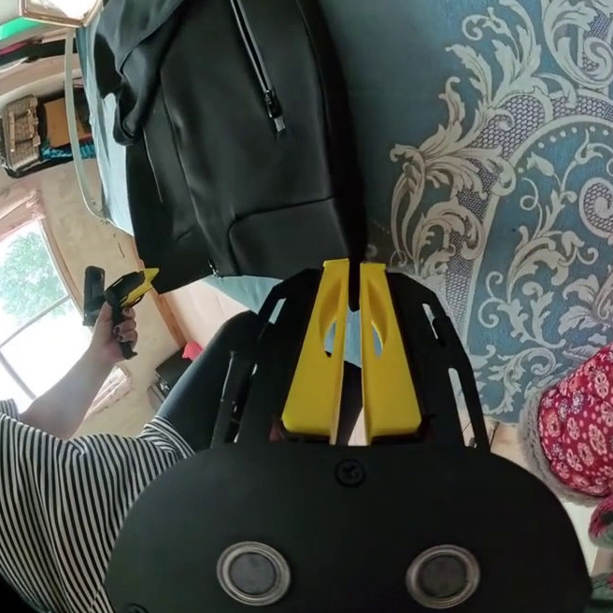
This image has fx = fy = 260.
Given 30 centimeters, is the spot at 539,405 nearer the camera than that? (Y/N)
Y
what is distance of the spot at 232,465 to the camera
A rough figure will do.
I'd estimate 5 centimeters.
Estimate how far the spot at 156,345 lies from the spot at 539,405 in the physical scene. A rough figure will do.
Best guess: 449 centimeters.
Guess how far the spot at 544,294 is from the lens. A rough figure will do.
Maybe 13 centimeters.
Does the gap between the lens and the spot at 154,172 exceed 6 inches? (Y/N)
Y
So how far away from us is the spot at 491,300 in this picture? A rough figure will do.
16 centimeters from the camera.
